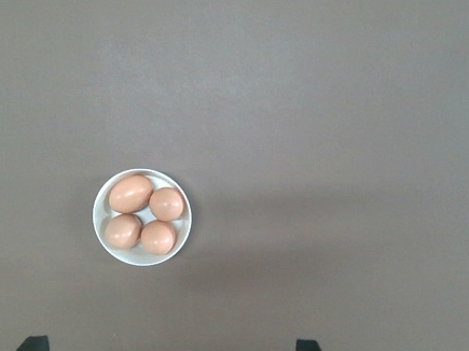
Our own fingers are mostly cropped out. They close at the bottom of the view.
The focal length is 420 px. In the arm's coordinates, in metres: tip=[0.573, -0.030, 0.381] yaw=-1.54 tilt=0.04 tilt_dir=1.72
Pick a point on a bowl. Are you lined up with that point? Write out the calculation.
Bowl: at (135, 256)
Spot straight below the gripper: (204, 207)
Offset right in the picture ~ -0.086 m
Offset up in the picture ~ -0.055 m
Picture right, in the arm's axes = (cos(yaw), sin(yaw)) = (cos(-1.54), sin(-1.54)) = (0.031, -1.000)
Picture up, in the arm's axes = (-sin(yaw), cos(yaw)) = (1.000, 0.031)
Move = offset right * picture right + offset up * picture up = -0.086 * (0.031, -1.000) + (-0.055) * (1.000, 0.031) = (-0.058, 0.084) m
Target = tip + move = (0.573, -0.030) + (-0.058, 0.084) = (0.515, 0.054) m
Distance to move = sqrt((-0.058)**2 + 0.084**2) = 0.102 m
Lined up (within 0.02 m)? 0.102 >= 0.02, so no
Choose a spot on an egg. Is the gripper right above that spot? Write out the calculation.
Egg: at (128, 197)
Spot straight below the gripper: (204, 207)
Offset right in the picture ~ -0.090 m
Offset up in the picture ~ 0.018 m
Picture right, in the arm's axes = (cos(yaw), sin(yaw)) = (cos(-1.54), sin(-1.54)) = (0.031, -1.000)
Picture up, in the arm's axes = (-sin(yaw), cos(yaw)) = (1.000, 0.031)
Move = offset right * picture right + offset up * picture up = -0.090 * (0.031, -1.000) + 0.018 * (1.000, 0.031) = (0.015, 0.091) m
Target = tip + move = (0.573, -0.030) + (0.015, 0.091) = (0.588, 0.061) m
Distance to move = sqrt(0.015**2 + 0.091**2) = 0.092 m
Lined up (within 0.02 m)? 0.092 >= 0.02, so no
